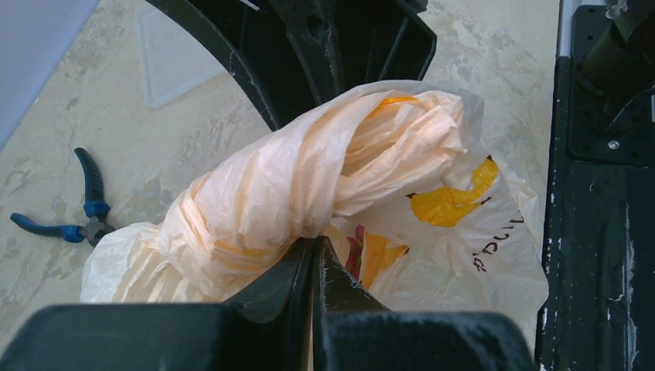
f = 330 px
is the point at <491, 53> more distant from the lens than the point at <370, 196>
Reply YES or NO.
YES.
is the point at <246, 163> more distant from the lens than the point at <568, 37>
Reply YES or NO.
NO.
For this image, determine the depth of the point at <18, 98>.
In camera coordinates, the point at <18, 98> has a depth of 50.9 centimetres.
